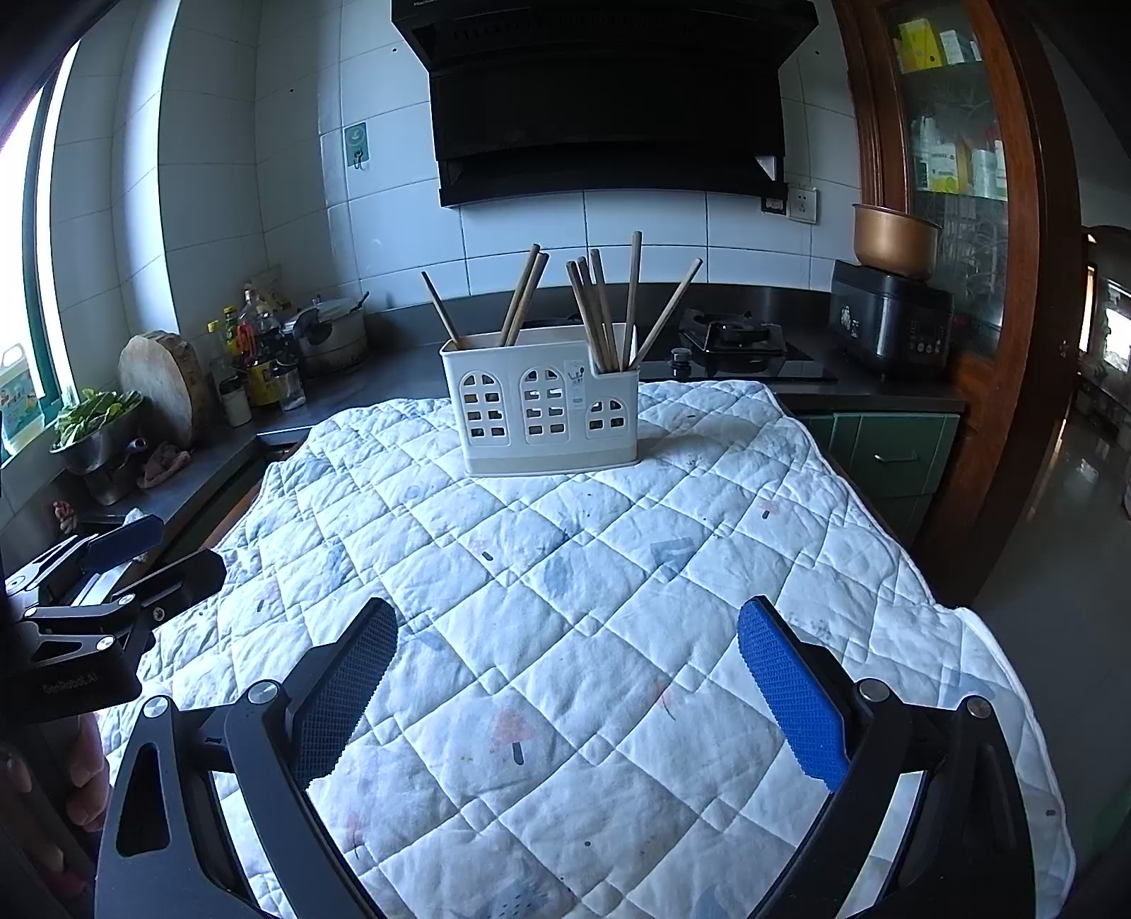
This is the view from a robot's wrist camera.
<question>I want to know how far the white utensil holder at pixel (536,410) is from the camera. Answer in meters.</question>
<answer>0.434 m</answer>
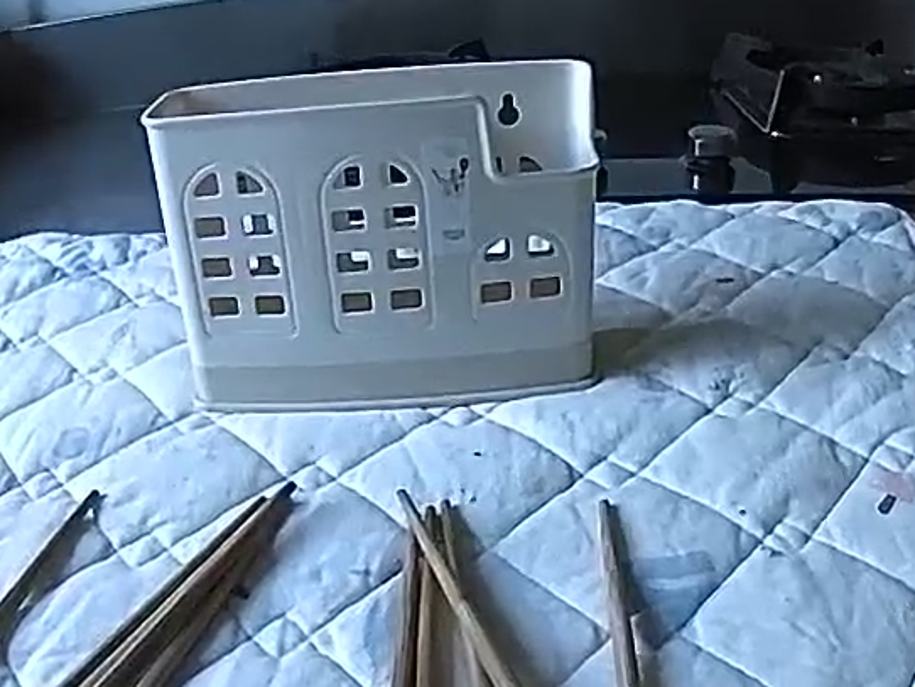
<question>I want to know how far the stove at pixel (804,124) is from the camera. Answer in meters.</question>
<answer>0.894 m</answer>
